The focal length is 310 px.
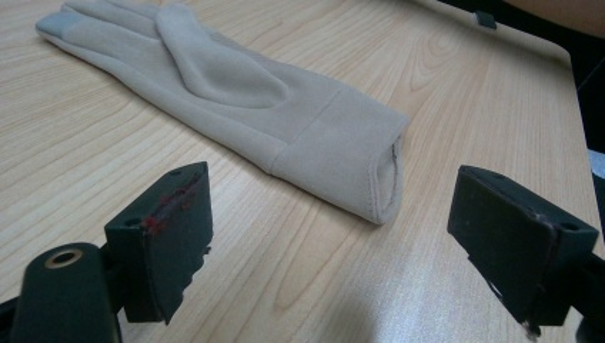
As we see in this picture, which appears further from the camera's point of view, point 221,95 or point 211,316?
point 221,95

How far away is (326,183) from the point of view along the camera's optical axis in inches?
5.87

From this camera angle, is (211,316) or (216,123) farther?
(216,123)

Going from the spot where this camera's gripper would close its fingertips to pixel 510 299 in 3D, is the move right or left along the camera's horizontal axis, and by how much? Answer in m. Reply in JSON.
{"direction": "right", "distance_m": 0.040}

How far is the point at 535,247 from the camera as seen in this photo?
0.217ft

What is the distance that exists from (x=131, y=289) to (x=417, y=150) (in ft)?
0.539

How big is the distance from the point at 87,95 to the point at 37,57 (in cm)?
4.9

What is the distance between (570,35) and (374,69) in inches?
11.38

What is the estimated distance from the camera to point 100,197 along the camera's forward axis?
0.424ft

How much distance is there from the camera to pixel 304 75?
201 millimetres

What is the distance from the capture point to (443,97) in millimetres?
233

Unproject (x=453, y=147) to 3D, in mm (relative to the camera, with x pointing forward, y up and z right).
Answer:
(193, 15, 94)

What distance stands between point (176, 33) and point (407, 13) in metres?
0.261

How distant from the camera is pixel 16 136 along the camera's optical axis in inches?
5.63

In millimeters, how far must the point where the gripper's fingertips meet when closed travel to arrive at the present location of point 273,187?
42

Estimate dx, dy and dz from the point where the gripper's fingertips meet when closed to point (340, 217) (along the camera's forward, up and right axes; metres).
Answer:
(0.030, -0.014, 0.008)

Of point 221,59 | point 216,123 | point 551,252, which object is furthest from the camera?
point 221,59

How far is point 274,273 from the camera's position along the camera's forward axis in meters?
0.120

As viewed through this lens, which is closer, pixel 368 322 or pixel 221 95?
pixel 368 322

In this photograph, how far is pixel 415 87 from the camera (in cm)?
23.6

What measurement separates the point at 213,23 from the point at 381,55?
142mm

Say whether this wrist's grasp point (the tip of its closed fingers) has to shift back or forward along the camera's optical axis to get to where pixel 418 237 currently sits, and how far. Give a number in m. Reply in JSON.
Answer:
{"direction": "forward", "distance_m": 0.030}

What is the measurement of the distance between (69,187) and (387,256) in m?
0.139

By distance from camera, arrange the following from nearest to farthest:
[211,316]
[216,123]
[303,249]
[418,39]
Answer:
[211,316]
[303,249]
[216,123]
[418,39]

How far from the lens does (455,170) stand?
18.0 cm

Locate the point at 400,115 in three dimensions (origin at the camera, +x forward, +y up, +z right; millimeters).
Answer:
(191, 35, 60)

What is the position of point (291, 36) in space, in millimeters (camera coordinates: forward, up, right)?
(258, 113, -9)
